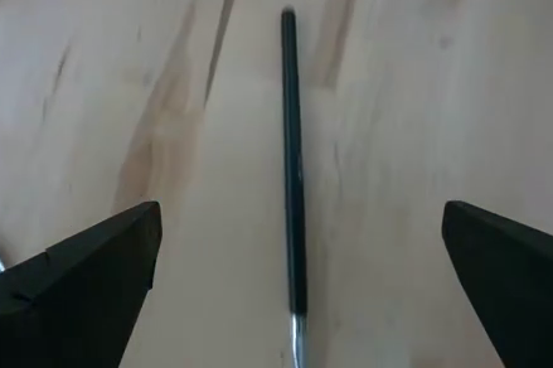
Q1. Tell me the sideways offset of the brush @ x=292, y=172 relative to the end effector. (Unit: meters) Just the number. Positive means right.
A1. -0.001

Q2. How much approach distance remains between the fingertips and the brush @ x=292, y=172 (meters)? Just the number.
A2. 0.038

